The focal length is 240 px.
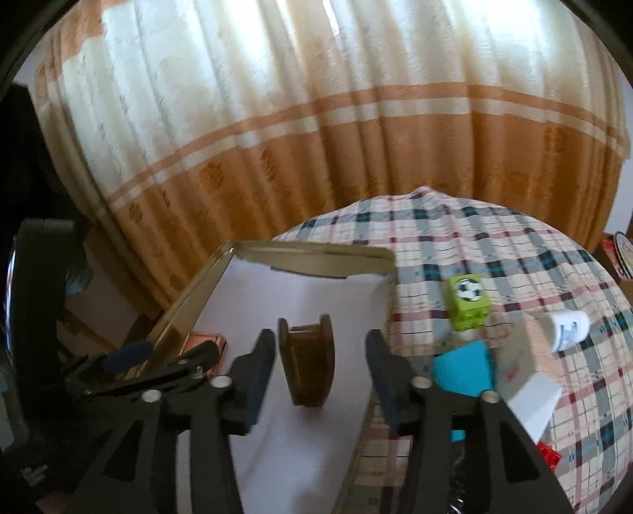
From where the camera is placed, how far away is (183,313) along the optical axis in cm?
22.3

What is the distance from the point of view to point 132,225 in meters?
0.701

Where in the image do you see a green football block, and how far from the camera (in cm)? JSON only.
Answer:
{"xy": [467, 302], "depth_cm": 17.1}

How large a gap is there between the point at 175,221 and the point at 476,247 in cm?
78.0

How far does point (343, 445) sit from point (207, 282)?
215 millimetres

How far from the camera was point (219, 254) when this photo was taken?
26.6 cm

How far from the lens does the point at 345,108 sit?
0.406m

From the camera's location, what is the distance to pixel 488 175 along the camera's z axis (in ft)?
1.384

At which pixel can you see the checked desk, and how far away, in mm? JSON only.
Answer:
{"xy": [514, 253], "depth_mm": 222}

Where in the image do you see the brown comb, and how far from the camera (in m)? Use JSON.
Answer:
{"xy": [306, 358], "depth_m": 0.124}

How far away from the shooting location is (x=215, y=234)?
26.24 inches

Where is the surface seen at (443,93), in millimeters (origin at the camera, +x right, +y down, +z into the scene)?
(231, -334, 316)

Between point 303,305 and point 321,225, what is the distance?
0.146 meters

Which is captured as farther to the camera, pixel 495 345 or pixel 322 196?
pixel 322 196

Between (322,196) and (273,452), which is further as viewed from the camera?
(322,196)

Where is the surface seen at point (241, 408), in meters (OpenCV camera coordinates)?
(-0.026, 0.046, 0.069)

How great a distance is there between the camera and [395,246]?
0.908ft

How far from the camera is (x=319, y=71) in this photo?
361 millimetres

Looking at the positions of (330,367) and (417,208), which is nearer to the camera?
(330,367)

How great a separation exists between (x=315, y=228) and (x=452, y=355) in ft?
0.827
